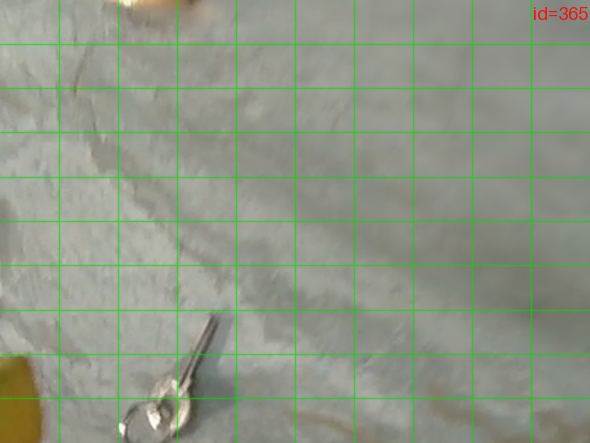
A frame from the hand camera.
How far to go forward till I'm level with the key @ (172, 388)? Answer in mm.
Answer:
Approximately 74 millimetres
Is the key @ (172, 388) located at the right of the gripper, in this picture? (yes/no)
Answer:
No
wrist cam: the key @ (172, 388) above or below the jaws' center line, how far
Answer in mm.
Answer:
Down by 80 millimetres
